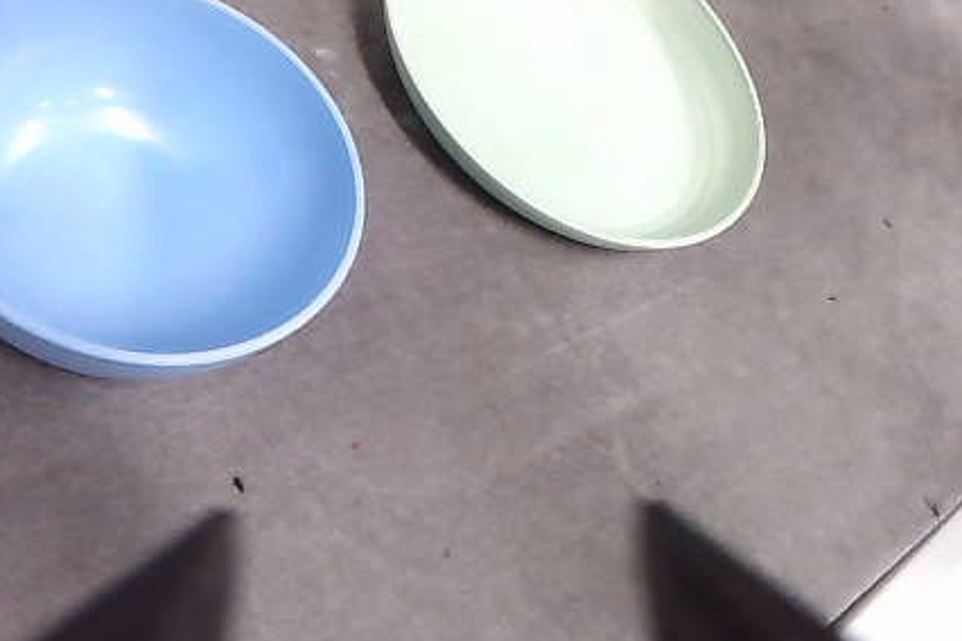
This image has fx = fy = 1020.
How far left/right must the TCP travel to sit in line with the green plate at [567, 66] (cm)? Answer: 5.9 cm right
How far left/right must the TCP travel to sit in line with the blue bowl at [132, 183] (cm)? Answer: 10.6 cm left
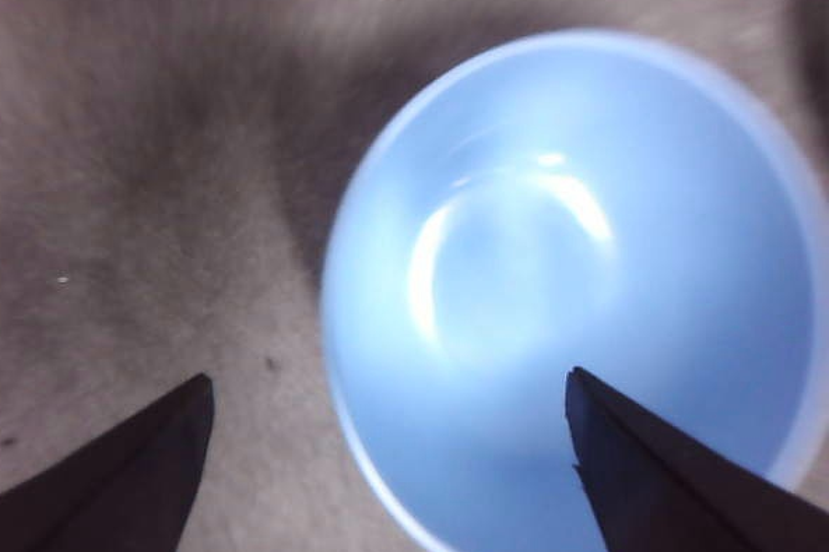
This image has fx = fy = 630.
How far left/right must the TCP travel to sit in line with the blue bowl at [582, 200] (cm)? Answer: 5.8 cm right
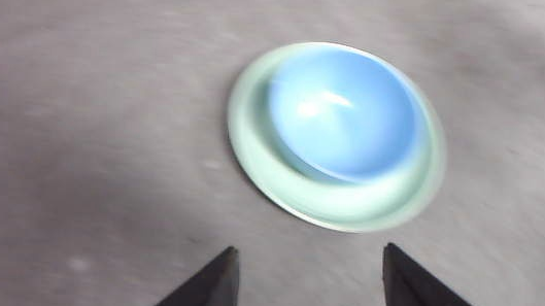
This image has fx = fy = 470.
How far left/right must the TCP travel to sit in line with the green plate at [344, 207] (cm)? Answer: 2.8 cm right
